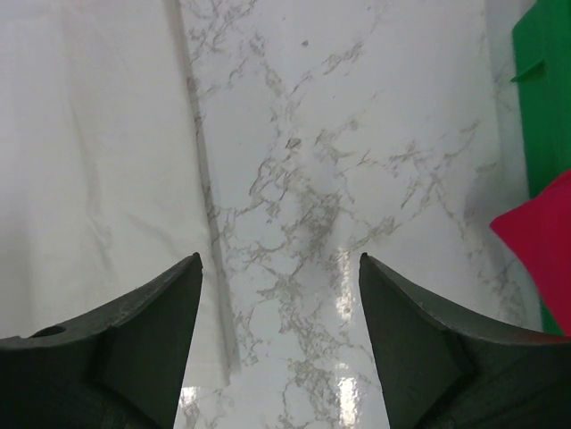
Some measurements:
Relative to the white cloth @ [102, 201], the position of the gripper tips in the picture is lower.
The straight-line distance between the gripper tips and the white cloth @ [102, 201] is 19cm.
